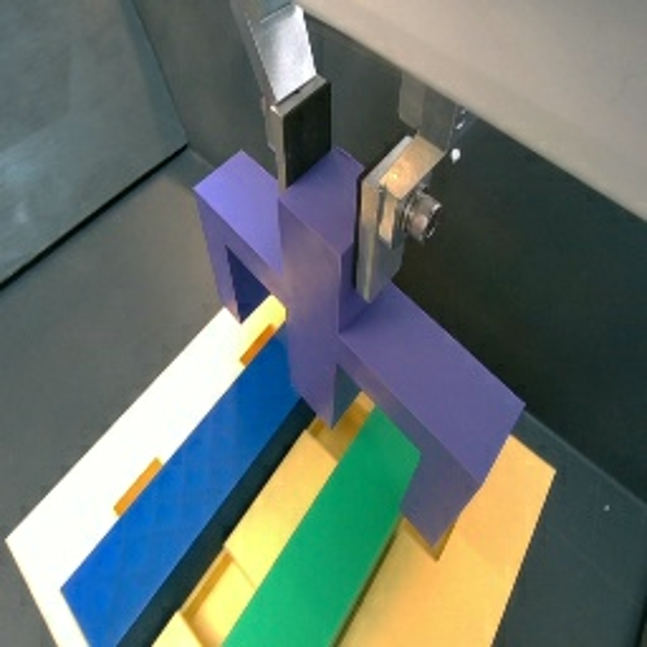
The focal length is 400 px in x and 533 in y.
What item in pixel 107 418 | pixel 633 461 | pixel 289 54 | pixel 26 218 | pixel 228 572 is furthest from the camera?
pixel 26 218

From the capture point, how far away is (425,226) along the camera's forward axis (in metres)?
0.118

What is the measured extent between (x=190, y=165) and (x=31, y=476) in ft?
0.991

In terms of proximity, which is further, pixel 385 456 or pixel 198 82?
pixel 198 82

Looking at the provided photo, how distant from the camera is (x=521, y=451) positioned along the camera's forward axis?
9.55 inches

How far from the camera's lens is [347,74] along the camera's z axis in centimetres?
31.0

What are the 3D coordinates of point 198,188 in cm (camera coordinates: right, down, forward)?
(-6.1, -5.2, 20.2)

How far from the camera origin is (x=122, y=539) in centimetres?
19.7

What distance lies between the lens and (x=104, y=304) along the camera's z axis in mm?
378

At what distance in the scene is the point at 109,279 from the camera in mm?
393

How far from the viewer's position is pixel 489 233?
0.288 m

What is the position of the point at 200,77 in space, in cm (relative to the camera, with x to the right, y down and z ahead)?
(-12.5, -20.1, 42.6)

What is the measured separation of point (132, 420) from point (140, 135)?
0.312 meters

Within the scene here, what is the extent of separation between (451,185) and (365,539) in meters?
0.203

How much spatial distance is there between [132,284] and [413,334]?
1.051 ft

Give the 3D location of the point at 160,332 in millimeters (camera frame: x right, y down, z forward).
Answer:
(-143, 6, 361)

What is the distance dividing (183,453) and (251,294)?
81 mm

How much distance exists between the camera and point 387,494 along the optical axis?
0.666 feet

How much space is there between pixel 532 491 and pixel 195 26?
427mm

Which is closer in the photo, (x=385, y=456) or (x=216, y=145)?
(x=385, y=456)

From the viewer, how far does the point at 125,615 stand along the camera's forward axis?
7.13 inches

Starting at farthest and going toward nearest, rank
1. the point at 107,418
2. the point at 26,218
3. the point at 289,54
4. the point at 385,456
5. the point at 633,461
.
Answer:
the point at 26,218 → the point at 107,418 → the point at 633,461 → the point at 385,456 → the point at 289,54

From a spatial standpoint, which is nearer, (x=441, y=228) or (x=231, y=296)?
(x=231, y=296)
